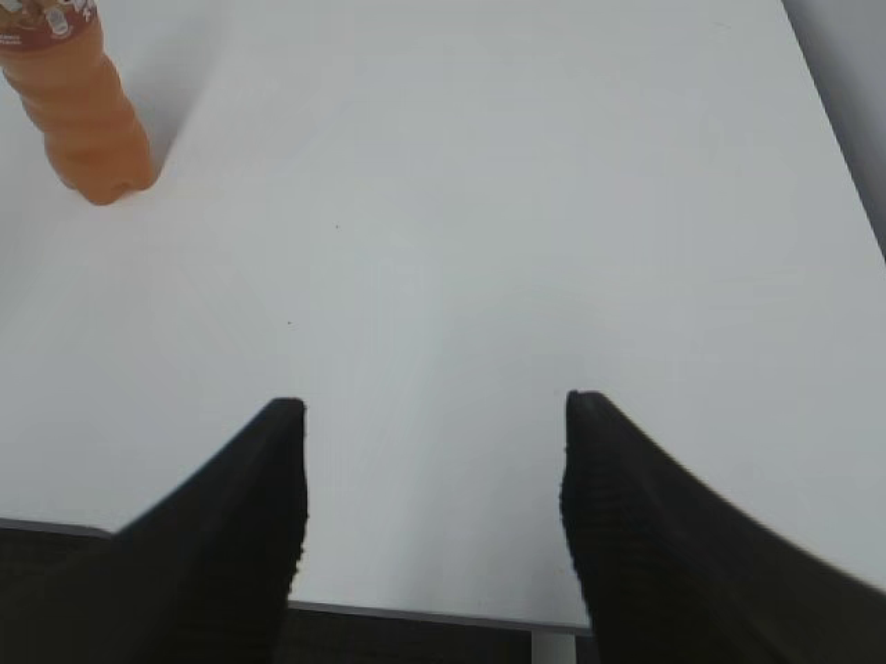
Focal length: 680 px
Prompt: State the distance between the gripper fingertips and the bottle.
Response: ~36.6cm

